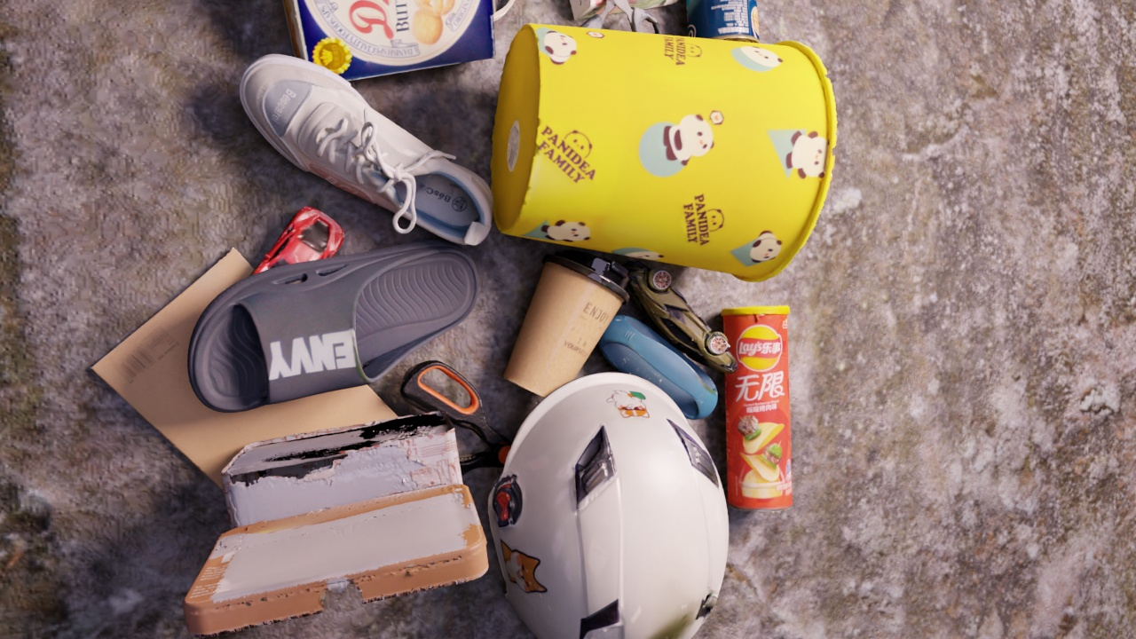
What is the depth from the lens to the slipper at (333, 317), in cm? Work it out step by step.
Opposite edges: (188, 354), (478, 291)
Real size parallel to the image plane ~ 24.9 cm
Apparent size = sqrt((478 - 188)**2 + (354 - 291)**2) = 297 px
Focal length ~ 810 px
Depth = focal length * real size / apparent size = 810 * 24.9 / 297 = 67.9 cm
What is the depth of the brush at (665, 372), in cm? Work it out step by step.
Opposite edges: (605, 329), (716, 405)
Real size parallel to the image plane ~ 13.4 cm
Apparent size = sqrt((716 - 605)**2 + (405 - 329)**2) = 135 px
Depth = focal length * real size / apparent size = 810 * 13.4 / 135 = 80.4 cm
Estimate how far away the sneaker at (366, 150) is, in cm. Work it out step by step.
Opposite edges: (246, 69), (485, 238)
Real size parallel to the image plane ~ 25.2 cm
Apparent size = sqrt((485 - 246)**2 + (238 - 69)**2) = 293 px
Depth = focal length * real size / apparent size = 810 * 25.2 / 293 = 69.7 cm
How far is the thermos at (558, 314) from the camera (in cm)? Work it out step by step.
Opposite edges: (593, 253), (542, 397)
Real size parallel to the image plane ~ 14.6 cm
Apparent size = sqrt((593 - 542)**2 + (397 - 253)**2) = 153 px
Depth = focal length * real size / apparent size = 810 * 14.6 / 153 = 77.3 cm
